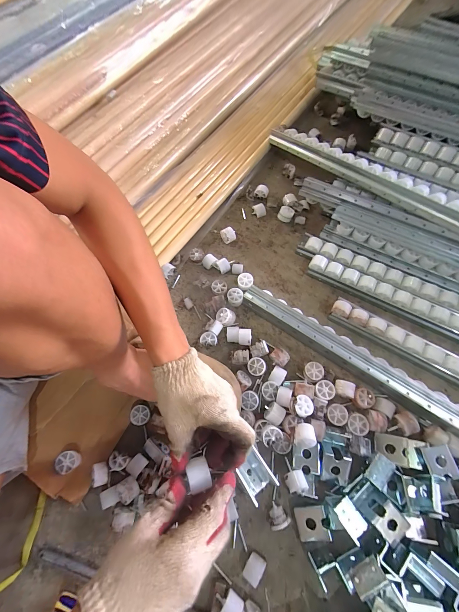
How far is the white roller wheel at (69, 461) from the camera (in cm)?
44.8
